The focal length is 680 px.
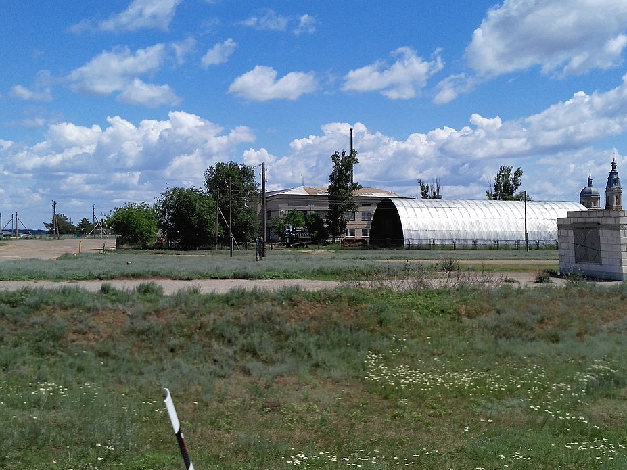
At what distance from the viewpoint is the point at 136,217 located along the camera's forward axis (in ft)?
247

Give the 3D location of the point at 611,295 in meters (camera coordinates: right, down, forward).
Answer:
(10.43, 2.14, 23.48)

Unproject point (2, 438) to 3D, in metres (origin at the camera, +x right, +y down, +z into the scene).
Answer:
(-4.93, 3.23, 10.92)

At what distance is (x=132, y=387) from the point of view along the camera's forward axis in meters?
14.6

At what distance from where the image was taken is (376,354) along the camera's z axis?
57.5 ft

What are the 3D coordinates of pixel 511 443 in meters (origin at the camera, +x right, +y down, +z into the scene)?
(3.21, 3.38, 10.92)

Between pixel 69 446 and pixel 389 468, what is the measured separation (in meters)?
5.01

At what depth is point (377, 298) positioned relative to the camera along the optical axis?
21424mm

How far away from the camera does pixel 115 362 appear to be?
16.1 metres

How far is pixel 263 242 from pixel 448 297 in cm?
2760

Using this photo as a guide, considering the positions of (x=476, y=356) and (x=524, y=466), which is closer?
(x=524, y=466)

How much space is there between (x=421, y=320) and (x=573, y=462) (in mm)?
9996

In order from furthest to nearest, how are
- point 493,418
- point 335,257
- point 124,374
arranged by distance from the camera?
point 335,257
point 124,374
point 493,418

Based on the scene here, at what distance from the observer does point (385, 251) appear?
203 ft

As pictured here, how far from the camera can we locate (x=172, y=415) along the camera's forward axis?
5646 mm

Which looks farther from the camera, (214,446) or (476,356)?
(476,356)

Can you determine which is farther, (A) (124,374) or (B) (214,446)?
(A) (124,374)

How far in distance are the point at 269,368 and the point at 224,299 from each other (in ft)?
15.2

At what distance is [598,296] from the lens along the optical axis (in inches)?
915

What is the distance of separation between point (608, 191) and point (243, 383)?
93.3ft

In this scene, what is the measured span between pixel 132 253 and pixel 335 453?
49.7 metres

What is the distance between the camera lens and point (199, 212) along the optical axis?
249 ft

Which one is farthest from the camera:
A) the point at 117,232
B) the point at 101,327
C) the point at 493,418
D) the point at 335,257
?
the point at 117,232
